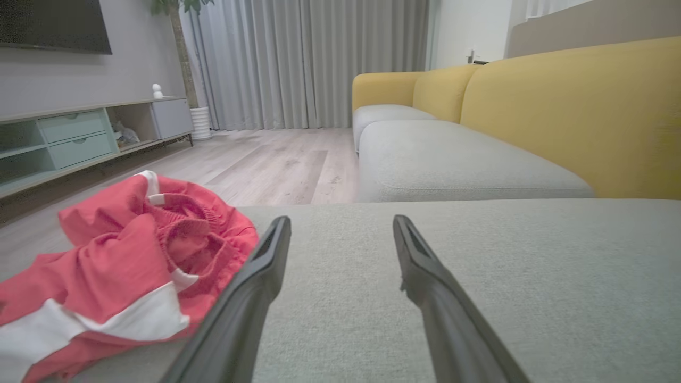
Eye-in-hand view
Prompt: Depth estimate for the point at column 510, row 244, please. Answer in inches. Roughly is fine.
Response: 12 inches

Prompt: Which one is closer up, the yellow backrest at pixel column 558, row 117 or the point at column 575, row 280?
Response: the point at column 575, row 280

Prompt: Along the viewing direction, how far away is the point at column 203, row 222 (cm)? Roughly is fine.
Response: 27 centimetres

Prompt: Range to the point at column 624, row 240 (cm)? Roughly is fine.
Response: 31 centimetres

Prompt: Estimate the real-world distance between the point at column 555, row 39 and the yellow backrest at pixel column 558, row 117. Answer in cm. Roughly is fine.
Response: 74 centimetres

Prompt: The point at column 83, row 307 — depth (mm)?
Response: 172 millimetres

